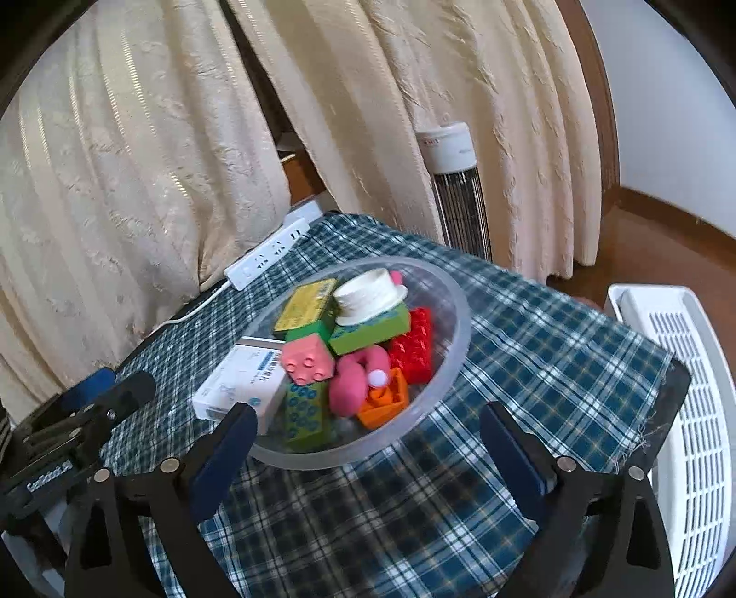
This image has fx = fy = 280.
**How far is the point at (564,320) from me, looking through this camera?**
Approximately 186 millimeters

**Depth estimate for the point at (430,102), please.**
Approximately 570 millimeters

**Quick one: depth of the point at (430,451)?**
Approximately 163 millimeters

**Tell me how far it is between the point at (430,102) and the point at (589,401).**
Approximately 769 millimeters

**Tell me the distance from the viewpoint to the point at (234,321).**
Approximately 390 millimeters

**How far off is the point at (314,240) from whoever took this picture?**
Approximately 504 millimeters

